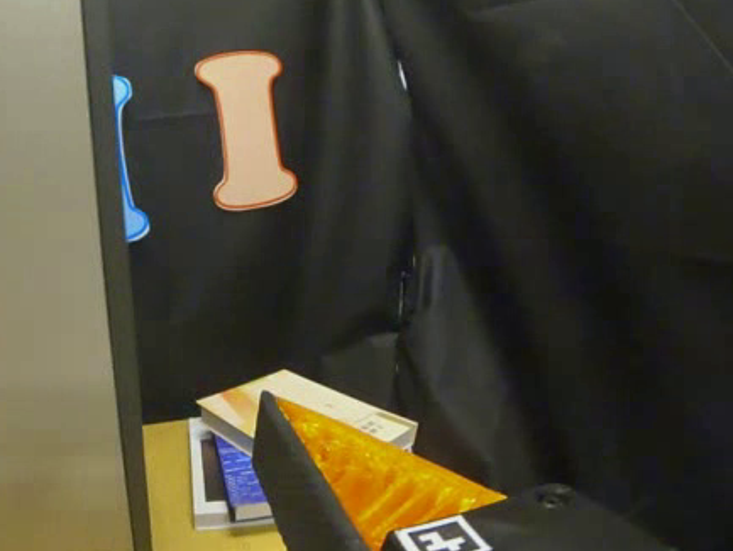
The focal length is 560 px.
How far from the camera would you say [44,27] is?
229 millimetres

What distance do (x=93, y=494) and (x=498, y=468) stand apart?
0.852m

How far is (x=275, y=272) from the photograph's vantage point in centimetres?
100.4

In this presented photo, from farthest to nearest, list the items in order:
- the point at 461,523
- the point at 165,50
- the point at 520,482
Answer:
the point at 520,482
the point at 165,50
the point at 461,523

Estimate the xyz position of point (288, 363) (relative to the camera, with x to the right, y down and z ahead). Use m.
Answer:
(-0.149, 0.202, 1.091)

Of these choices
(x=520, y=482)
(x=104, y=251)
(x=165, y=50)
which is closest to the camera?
(x=104, y=251)

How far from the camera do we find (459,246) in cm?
104.9

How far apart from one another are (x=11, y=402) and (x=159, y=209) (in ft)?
1.972

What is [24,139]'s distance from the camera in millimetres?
240

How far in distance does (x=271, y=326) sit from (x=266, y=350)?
0.179ft

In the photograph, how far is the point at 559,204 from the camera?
0.809 metres

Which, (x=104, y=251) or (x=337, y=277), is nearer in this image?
(x=104, y=251)

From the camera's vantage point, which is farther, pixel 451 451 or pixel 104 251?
pixel 451 451

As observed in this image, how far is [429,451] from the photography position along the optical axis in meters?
1.097

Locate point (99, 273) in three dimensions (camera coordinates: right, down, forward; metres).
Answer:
(-0.158, 0.002, 0.293)

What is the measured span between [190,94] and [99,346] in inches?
25.97

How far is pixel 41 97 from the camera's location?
24.0 cm

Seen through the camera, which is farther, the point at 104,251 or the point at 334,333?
the point at 334,333

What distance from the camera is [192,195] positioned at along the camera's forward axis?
2.806 ft

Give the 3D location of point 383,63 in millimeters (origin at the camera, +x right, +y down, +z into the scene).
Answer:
(61, -463, 1015)

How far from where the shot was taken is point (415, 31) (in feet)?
3.079

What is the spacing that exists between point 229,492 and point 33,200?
0.516 m

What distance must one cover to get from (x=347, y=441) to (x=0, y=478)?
306mm
